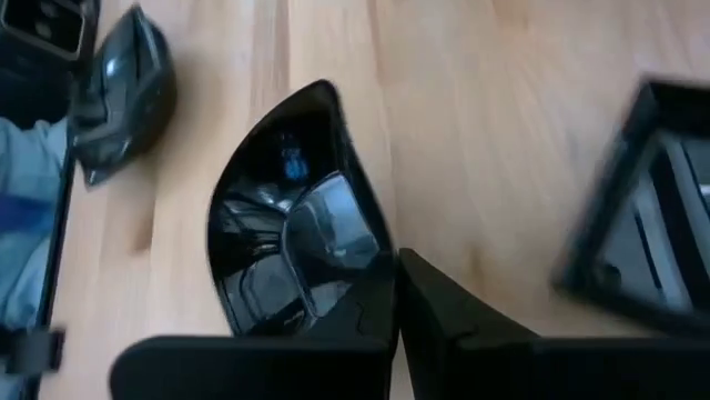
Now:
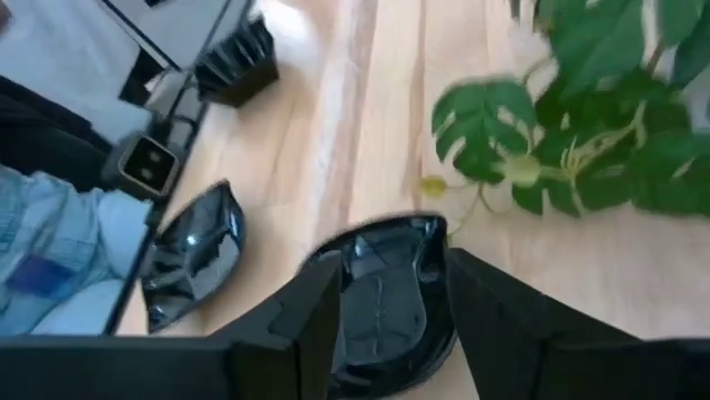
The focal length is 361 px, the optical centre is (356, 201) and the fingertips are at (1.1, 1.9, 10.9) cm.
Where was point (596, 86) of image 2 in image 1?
out of view
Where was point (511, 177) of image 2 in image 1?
out of view
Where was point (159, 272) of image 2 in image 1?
[81, 126]
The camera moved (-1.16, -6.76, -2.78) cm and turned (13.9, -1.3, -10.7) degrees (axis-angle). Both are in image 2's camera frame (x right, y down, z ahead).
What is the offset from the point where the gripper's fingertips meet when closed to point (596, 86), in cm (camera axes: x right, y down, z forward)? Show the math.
Match in image 1: out of view, so can't triangulate
Depth ≈ 12.7 cm
Right of the camera = (x − centre x) × depth ÷ focal length = (596 − 356) × 12.7 ÷ 361 = 8.4 cm
Down from the camera = (y − centre y) × depth ÷ focal length = (86 − 201) × 12.7 ÷ 361 = -4.0 cm
Offset = (right, down, depth) − fingertips = (8.4, -4.0, 12.7) − (1.1, 1.9, 10.9) = (7.3, -5.9, 1.8) cm
Between the fingers? no
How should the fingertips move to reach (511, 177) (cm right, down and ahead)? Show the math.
Match in image 1: out of view, so can't triangulate
Depth ≈ 16.0 cm
Right of the camera = (x − centre x) × depth ÷ focal length = (511 − 356) × 16.0 ÷ 361 = 6.9 cm
Down from the camera = (y − centre y) × depth ÷ focal length = (177 − 201) × 16.0 ÷ 361 = -1.1 cm
Offset = (right, down, depth) − fingertips = (6.9, -1.1, 16.0) − (1.1, 1.9, 10.9) = (5.8, -3.0, 5.1) cm
Between the fingers? no
